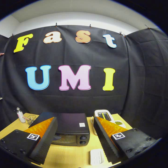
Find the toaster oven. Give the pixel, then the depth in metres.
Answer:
[68, 126], 0.344 metres

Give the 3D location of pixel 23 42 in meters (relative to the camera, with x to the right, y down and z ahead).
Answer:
(-0.798, -0.691, 0.646)

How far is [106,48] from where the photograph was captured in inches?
33.64

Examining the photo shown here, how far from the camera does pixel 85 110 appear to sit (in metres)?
0.85

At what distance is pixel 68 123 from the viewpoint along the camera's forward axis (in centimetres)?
37.3

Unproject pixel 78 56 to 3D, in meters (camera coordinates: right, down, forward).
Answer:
(-0.051, -0.354, 0.801)

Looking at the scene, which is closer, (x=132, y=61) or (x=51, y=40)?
(x=51, y=40)

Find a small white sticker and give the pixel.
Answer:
(82, 124)

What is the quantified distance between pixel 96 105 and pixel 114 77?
45.6cm

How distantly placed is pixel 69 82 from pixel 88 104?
1.214ft

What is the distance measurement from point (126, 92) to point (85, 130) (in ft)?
2.85

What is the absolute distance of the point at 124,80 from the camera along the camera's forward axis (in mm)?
926

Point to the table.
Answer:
[68,155]

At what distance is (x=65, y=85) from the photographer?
0.80m

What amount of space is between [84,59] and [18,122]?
41.97 inches

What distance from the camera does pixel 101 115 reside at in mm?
519

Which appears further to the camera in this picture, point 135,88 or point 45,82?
point 135,88

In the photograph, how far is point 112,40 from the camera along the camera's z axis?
2.828 feet

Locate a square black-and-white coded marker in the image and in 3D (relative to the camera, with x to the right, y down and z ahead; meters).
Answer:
(33, 137), at (-0.054, 0.068, 0.050)

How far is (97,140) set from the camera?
38.6 cm

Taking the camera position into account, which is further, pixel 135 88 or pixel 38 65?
pixel 135 88
